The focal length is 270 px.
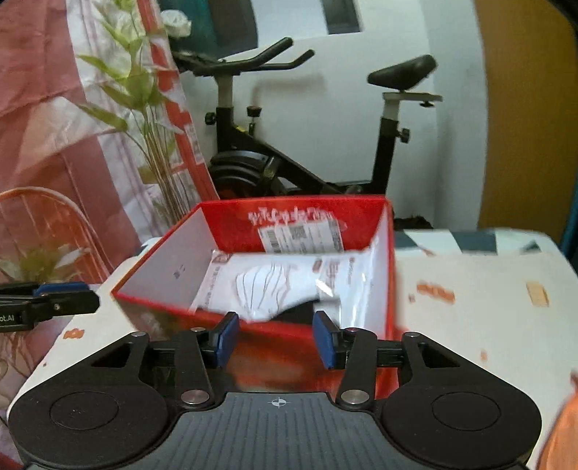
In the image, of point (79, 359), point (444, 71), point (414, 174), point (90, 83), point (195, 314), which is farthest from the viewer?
point (414, 174)

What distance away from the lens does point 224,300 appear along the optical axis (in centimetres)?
37.0

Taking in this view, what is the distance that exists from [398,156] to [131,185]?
3.488 feet

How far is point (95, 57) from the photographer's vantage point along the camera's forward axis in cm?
43.6

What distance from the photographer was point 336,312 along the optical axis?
0.32m

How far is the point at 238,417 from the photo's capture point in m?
0.05

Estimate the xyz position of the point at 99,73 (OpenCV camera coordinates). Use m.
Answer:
(-0.458, -0.412, 0.461)

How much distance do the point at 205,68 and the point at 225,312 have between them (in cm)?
69.1

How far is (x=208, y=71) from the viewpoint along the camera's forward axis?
2.210 ft

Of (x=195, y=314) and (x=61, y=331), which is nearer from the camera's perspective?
(x=195, y=314)

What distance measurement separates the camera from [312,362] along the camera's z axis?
8.30 inches

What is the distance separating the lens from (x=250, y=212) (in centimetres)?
42.6

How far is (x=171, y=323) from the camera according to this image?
0.820ft

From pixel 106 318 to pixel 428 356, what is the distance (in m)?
0.54

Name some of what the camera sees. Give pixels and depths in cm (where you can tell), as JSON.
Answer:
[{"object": "dark glove", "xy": [301, 312], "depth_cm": 32.7}, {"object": "plant", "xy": [143, 108], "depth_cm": 62.8}, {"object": "red box", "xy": [161, 261], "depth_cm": 35.9}, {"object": "white mask packet", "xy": [281, 286], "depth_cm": 35.4}, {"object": "exercise bike", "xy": [290, 166], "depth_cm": 99.3}, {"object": "pink patterned curtain", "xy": [41, 108]}]

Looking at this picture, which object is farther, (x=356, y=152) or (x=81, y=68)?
(x=356, y=152)

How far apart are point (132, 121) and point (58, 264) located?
0.42 metres

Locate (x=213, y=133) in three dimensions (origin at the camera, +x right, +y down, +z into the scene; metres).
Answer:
(-0.294, -0.404, 1.003)
